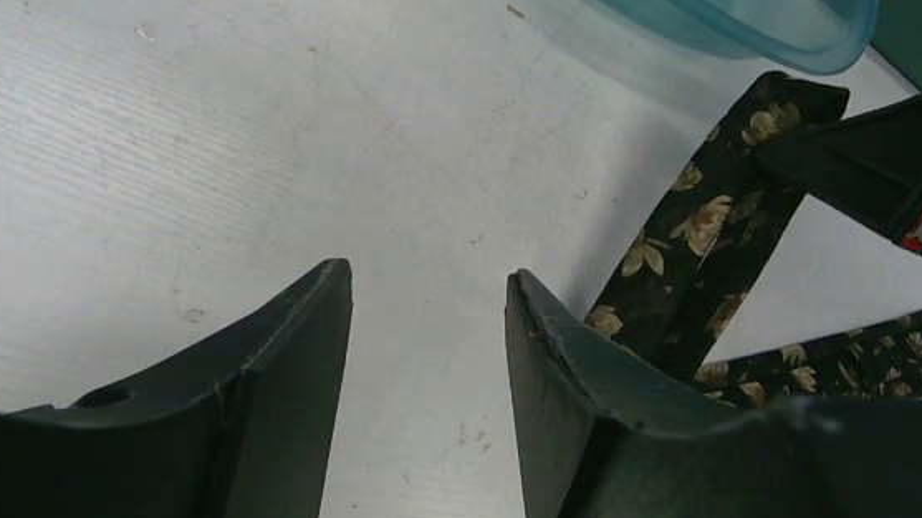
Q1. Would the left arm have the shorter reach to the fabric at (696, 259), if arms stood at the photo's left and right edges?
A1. No

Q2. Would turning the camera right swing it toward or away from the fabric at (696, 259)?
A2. Toward

